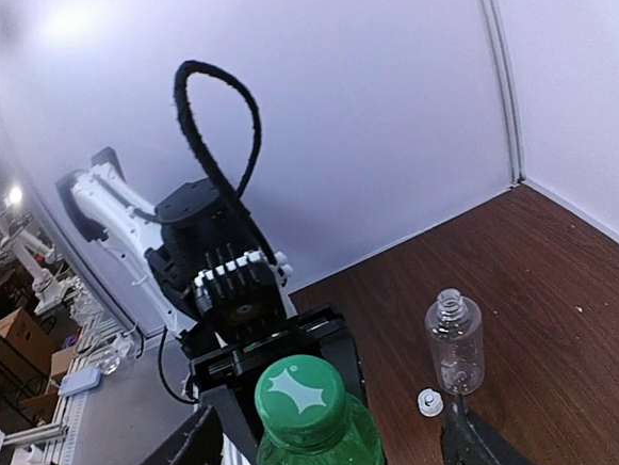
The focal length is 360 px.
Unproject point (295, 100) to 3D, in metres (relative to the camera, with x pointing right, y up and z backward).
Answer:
(-0.026, 0.237, -0.625)

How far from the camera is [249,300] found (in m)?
0.16

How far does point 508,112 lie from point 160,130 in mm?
738

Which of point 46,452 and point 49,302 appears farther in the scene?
point 49,302

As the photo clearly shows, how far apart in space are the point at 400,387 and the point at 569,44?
0.64 metres

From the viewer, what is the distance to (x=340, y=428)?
0.348 feet

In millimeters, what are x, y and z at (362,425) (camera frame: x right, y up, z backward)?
(19, -73, -122)

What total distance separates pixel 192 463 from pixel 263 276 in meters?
0.09

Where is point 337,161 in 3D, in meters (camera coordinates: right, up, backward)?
(0.053, 0.138, -0.694)

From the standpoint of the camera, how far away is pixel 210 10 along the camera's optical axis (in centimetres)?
52.0

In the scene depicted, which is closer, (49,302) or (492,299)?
(492,299)

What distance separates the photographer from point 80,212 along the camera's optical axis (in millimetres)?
407

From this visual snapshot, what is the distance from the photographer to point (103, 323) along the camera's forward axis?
0.89 metres

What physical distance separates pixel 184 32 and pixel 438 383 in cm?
68.5

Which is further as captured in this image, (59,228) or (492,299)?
(59,228)

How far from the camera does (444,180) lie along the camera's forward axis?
30.34 inches

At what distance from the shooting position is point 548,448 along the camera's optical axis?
31.4 centimetres

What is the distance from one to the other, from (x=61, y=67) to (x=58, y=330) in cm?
284.5

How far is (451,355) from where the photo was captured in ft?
1.26

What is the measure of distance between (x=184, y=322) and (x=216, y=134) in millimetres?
329

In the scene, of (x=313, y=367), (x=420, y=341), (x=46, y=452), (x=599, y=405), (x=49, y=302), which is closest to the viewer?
(x=313, y=367)

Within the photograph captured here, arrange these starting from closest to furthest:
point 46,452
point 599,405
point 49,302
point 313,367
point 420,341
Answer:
point 313,367
point 599,405
point 420,341
point 46,452
point 49,302

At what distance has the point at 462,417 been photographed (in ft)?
0.26
